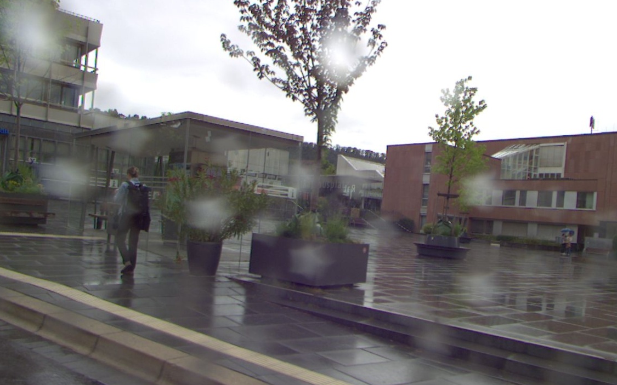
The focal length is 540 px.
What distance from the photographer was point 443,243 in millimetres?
20893

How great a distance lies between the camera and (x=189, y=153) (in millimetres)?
13512

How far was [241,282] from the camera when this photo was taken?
8975 millimetres

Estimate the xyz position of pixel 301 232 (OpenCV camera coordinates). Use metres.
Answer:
(-0.10, 0.64, 8.95)

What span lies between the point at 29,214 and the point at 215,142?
6.44 meters

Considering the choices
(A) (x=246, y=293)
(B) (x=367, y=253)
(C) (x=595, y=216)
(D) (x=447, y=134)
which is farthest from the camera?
(C) (x=595, y=216)

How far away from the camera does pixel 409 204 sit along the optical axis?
59141mm

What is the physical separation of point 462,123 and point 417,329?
1629cm

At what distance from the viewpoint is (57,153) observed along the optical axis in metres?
41.8

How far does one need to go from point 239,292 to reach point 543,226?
52479 millimetres

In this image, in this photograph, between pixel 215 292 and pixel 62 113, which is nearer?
pixel 215 292

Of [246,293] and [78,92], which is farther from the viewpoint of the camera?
[78,92]

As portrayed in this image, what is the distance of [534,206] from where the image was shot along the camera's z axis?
180 ft

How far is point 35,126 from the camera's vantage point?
44543 mm

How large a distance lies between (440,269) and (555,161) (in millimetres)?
50845

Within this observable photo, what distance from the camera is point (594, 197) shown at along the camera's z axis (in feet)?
165

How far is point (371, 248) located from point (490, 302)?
2270 millimetres

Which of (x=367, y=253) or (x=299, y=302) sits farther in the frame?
(x=367, y=253)

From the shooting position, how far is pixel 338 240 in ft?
29.5

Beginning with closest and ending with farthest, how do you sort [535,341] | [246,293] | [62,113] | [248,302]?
[535,341] < [248,302] < [246,293] < [62,113]

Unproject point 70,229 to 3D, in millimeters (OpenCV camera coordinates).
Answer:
(-7173, 1080, 16677)

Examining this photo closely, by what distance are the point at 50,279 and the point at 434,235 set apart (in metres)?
16.0

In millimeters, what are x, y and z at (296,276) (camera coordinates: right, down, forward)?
(-193, 1329, 8769)
